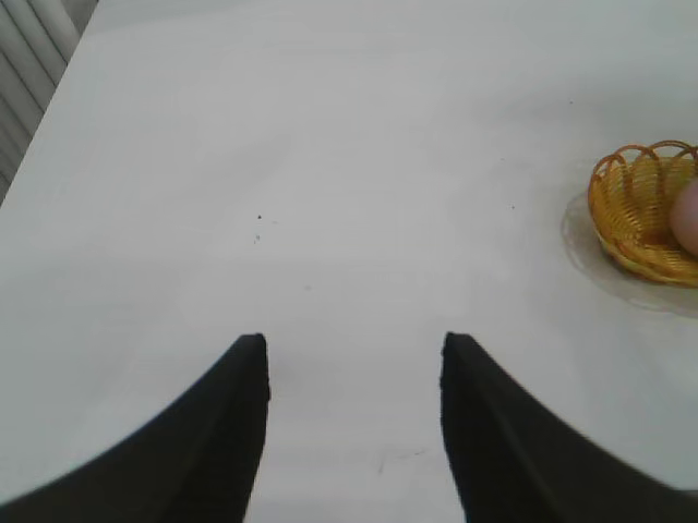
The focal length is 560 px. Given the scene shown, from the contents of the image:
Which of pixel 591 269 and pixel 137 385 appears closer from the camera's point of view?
pixel 137 385

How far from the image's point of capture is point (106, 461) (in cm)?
7.4

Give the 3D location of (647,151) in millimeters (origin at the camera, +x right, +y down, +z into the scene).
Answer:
(216, -71, 422)

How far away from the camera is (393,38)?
576 mm

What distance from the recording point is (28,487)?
1.060 feet

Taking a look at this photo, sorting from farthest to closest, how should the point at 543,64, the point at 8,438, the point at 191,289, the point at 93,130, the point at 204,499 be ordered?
the point at 543,64 → the point at 93,130 → the point at 191,289 → the point at 8,438 → the point at 204,499

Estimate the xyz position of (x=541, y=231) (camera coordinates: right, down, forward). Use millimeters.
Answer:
(143, -12, 434)

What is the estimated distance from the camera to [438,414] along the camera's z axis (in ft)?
1.145

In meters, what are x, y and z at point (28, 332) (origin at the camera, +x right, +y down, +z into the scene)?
(-0.219, 0.057, 0.380)

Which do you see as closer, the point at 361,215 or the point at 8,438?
the point at 8,438

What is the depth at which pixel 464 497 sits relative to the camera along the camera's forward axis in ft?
0.348

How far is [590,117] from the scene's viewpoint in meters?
0.510

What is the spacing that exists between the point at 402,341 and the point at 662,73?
39.0cm

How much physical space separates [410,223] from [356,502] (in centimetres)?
20.5

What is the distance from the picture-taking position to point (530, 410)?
0.293 feet

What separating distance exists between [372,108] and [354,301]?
20.4cm

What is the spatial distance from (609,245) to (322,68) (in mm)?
312

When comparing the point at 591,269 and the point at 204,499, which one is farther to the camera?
the point at 591,269

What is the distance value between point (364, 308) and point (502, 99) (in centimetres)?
25.7

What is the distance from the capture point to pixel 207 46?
22.24 inches

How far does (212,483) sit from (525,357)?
32.3 cm

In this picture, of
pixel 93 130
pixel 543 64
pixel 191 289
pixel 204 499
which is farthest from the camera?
pixel 543 64

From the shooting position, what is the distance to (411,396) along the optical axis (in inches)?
14.02
